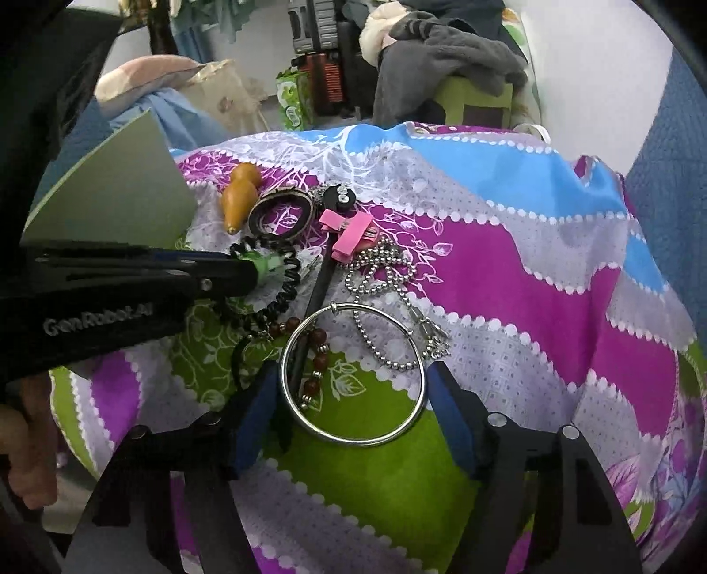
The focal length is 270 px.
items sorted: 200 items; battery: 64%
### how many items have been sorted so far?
200 items have been sorted so far.

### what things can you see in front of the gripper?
there's a big silver ring, a ball chain, a beaded bracelet, a black coiled hair tie, a pink clip, a dark round band, a thin black stick and a small orange-brown gourd-shaped thing.

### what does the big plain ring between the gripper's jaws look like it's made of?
it looks like shiny silver-coloured metal.

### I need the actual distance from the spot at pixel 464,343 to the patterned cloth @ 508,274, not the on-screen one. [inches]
approx. 1.8 inches

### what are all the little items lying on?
a colourful patterned cloth

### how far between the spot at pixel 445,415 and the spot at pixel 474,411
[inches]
approx. 0.6 inches

